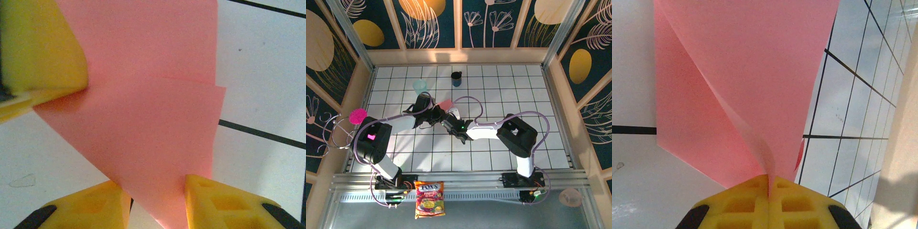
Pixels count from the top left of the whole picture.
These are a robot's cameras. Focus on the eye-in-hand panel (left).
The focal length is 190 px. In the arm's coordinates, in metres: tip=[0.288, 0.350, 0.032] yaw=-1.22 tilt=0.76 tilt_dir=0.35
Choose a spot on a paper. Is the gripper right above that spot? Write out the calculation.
Paper: at (143, 133)
Where the gripper would land: (157, 183)
Error right in the picture ≈ -0.008 m
Error up in the picture ≈ 0.031 m
Picture right, in the arm's axes = (cos(yaw), sin(yaw)) = (cos(-1.22), sin(-1.22)) = (0.344, -0.939)
Picture up, in the arm's axes = (-sin(yaw), cos(yaw)) = (0.939, 0.344)
Move = error right * picture right + error up * picture up = -0.008 * (0.344, -0.939) + 0.031 * (0.939, 0.344) = (0.026, 0.018) m
New position = tip + move = (0.288, 0.350) + (0.026, 0.018) = (0.314, 0.368) m
Length of the move = sqrt(0.026^2 + 0.018^2) = 0.032 m
Lined up (within 0.02 m)? 0.032 >= 0.02, so no
